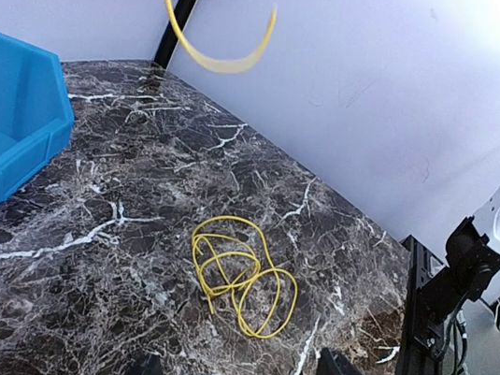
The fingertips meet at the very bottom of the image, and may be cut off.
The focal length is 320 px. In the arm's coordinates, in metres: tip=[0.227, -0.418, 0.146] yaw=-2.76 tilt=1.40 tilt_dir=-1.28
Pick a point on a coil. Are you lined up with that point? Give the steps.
Coil: at (241, 273)
Going straight down, the gripper lands: below the image
Offset right in the image: about 0.067 m
Offset up in the image: about 0.173 m
Image right, in the arm's axes = (cos(yaw), sin(yaw)) = (cos(-2.76), sin(-2.76)) = (-0.928, -0.372)
Image up, in the arm's axes = (-sin(yaw), cos(yaw)) = (0.372, -0.928)
Move = offset right * image right + offset up * image up = 0.067 * (-0.928, -0.372) + 0.173 * (0.372, -0.928) = (0.002, -0.185) m
Goal = tip + move = (0.227, -0.418) + (0.002, -0.185) = (0.229, -0.603) m
Distance to move = sqrt(0.002^2 + (-0.185)^2) = 0.185 m
Lined up (within 0.02 m)? 0.185 >= 0.02, so no
